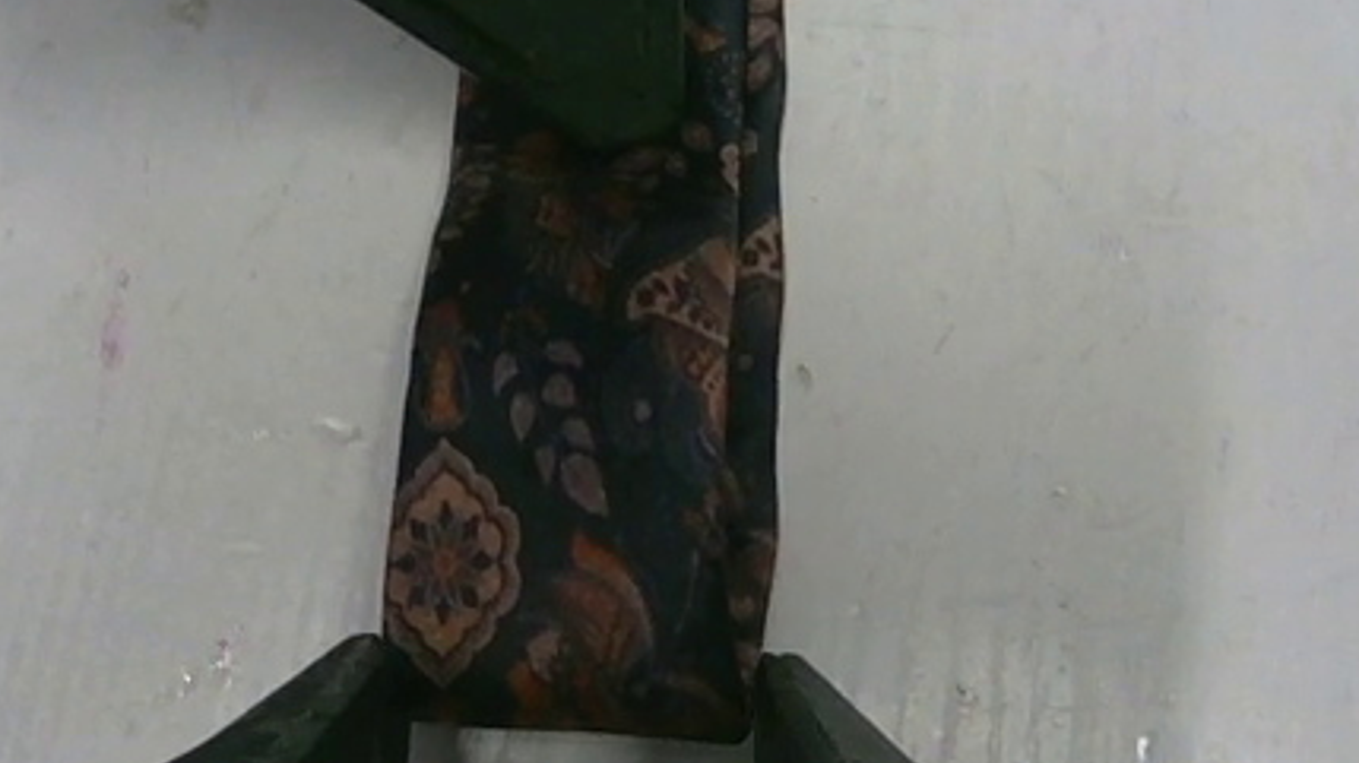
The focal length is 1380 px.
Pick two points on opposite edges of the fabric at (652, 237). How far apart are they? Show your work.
Actual size ≈ 4.0 cm
Endpoints: (437, 225), (782, 245)
Size in pixels = √((782 − 437)² + (245 − 225)²) = 346 px
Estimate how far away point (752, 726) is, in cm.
14.1
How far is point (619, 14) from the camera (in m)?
0.14
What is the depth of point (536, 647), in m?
0.14
